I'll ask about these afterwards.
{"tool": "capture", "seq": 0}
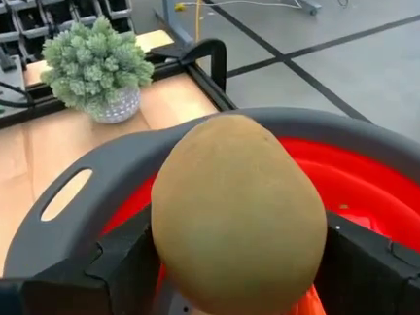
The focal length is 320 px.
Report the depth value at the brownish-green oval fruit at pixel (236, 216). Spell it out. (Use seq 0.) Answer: seven centimetres
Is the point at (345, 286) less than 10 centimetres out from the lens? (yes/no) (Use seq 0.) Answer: yes
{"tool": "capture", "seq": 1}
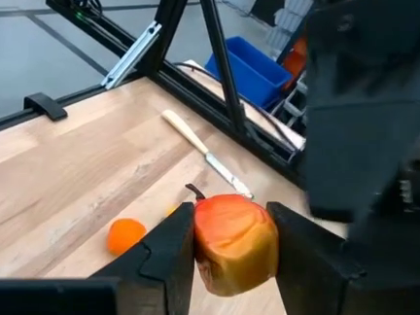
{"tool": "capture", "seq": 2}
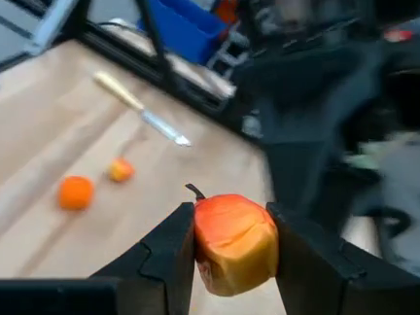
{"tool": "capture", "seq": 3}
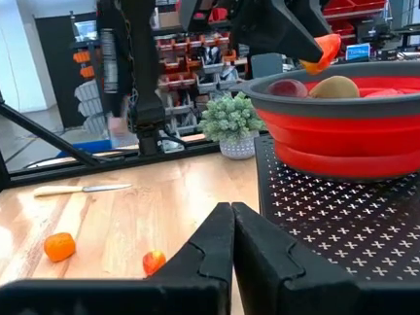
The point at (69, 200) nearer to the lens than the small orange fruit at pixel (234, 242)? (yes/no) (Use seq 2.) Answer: no
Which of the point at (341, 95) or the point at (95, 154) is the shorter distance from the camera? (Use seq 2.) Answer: the point at (341, 95)
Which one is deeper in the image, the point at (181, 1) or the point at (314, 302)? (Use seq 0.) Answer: the point at (181, 1)
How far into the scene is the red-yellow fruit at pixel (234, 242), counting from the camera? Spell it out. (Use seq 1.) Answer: nine centimetres
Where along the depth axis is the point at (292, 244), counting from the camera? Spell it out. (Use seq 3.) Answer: seven centimetres
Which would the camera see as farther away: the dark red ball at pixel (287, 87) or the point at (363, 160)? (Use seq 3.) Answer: the dark red ball at pixel (287, 87)
